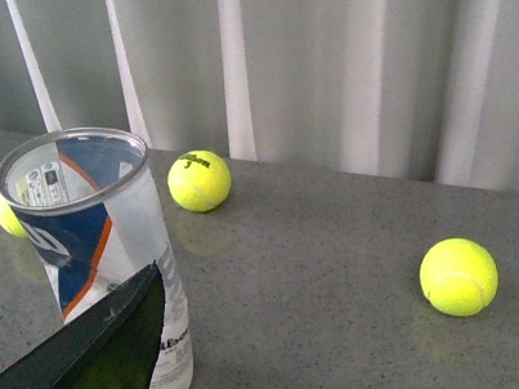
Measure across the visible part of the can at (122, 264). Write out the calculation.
True size ≈ 7.2 cm
Endpoints: (57, 301), (169, 238)
Size in the image = √((169 - 57)² + (301 - 238)²) = 129 px
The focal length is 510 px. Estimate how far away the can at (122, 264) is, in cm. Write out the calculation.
Distance = focal length · true size / size in the image = 510 · 7.2 / 129 = 28.5 cm
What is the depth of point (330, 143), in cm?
68.5
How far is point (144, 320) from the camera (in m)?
0.091
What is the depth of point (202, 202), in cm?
57.2
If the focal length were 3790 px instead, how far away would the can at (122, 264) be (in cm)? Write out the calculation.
Distance = focal length · true size / size in the image = 3790 · 7.2 / 129 = 211.5 cm
